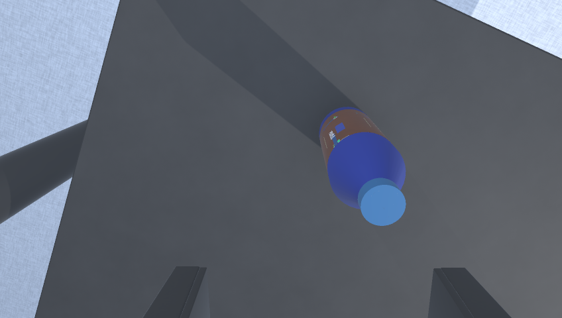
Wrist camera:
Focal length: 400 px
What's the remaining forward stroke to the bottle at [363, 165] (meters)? ~0.17 meters
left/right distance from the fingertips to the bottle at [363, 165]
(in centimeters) 5 centimeters to the right
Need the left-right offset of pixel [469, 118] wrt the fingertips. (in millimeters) 194 millimeters to the right
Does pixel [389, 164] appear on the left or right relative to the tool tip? right
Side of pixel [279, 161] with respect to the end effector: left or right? left
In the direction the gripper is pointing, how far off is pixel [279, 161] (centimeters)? ~34 centimeters
